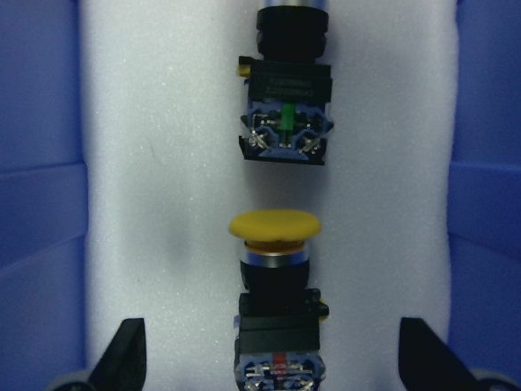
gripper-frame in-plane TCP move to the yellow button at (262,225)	0.5 cm to the left / 3.6 cm up
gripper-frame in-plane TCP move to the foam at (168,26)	4.7 cm to the left / 12.2 cm up
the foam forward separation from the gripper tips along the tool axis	4.2 cm
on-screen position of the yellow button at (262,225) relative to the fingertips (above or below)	above
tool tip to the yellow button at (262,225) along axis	1.6 cm
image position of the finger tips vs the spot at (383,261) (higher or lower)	lower
